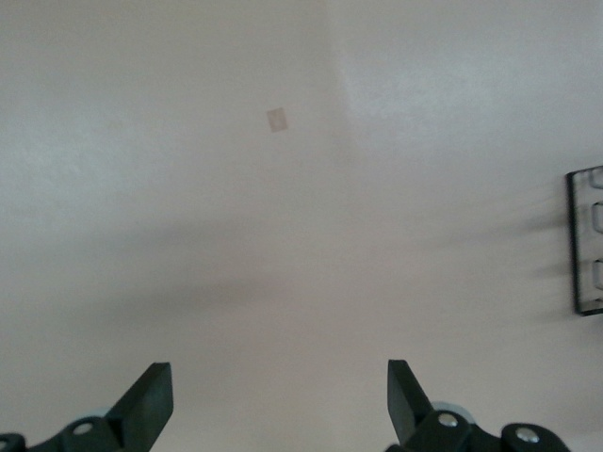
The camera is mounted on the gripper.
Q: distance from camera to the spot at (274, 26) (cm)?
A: About 48.5 cm
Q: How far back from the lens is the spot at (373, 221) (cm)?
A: About 53.8 cm
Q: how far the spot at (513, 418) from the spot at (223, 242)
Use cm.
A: About 55.7 cm
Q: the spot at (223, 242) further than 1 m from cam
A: No
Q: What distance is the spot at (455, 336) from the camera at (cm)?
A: About 57.4 cm
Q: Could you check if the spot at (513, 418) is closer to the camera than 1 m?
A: Yes
